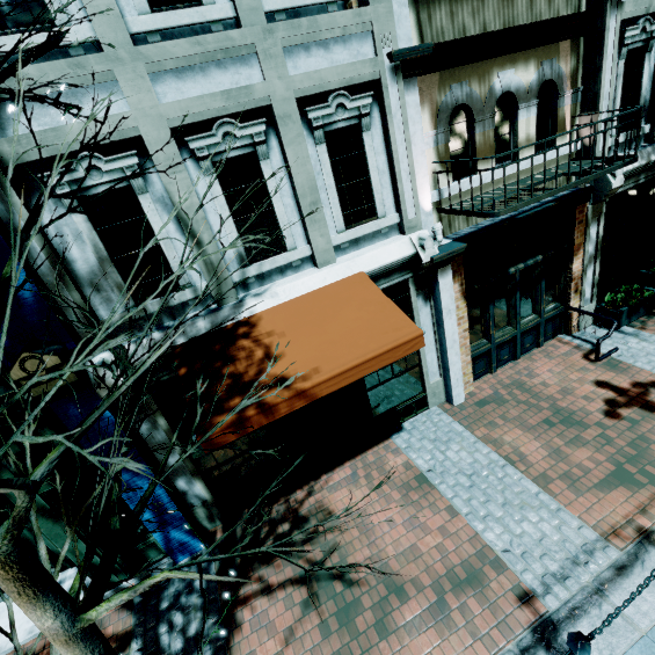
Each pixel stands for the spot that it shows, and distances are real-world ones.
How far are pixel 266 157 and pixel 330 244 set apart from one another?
148 centimetres

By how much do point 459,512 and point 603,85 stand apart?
7.83m

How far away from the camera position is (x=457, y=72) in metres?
5.87

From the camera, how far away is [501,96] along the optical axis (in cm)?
650

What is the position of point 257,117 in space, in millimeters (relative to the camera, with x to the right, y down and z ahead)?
(-897, -2728, 4986)

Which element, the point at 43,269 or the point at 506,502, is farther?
the point at 506,502

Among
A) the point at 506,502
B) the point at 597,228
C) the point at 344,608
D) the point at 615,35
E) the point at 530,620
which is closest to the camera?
the point at 530,620

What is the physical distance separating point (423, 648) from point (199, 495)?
405cm

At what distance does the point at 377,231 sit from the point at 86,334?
175 inches

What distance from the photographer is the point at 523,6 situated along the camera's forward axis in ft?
19.5

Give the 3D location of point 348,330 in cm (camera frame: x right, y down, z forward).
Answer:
(29, 6, 498)

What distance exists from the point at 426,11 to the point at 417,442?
6961 mm

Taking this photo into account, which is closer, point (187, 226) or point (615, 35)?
point (187, 226)

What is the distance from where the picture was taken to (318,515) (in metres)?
6.27

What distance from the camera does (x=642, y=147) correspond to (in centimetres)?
746

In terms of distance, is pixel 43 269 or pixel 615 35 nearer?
pixel 43 269

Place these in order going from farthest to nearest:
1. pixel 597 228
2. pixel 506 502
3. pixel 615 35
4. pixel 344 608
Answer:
1. pixel 597 228
2. pixel 615 35
3. pixel 506 502
4. pixel 344 608

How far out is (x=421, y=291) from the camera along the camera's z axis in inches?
267

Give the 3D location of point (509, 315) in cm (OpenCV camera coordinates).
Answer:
(402, -24, 801)

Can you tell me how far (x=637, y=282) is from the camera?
9.26 m

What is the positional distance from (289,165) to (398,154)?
1732 mm

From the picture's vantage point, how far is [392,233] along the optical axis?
6.30 m

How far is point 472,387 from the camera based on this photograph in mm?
7952
